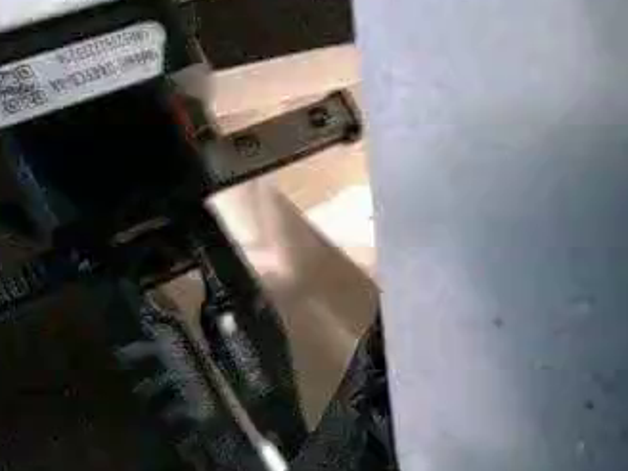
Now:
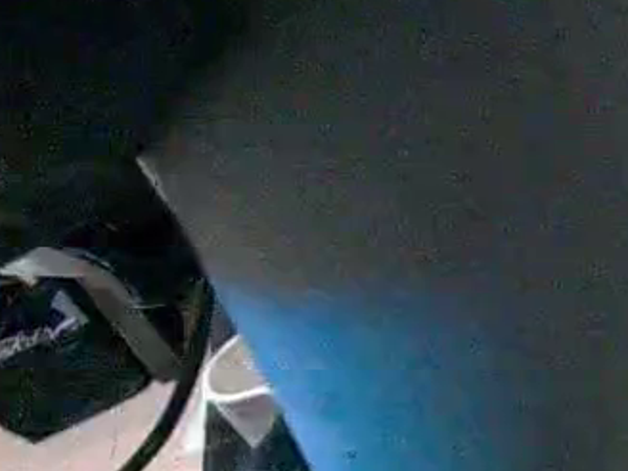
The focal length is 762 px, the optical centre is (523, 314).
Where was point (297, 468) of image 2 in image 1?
on the gripper
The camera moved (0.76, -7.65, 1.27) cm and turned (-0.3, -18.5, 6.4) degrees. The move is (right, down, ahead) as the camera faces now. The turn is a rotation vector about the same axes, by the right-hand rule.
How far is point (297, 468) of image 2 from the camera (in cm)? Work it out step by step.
Same point in image 1: it moves with the camera, so can't triangulate
Depth: about 7.2 cm
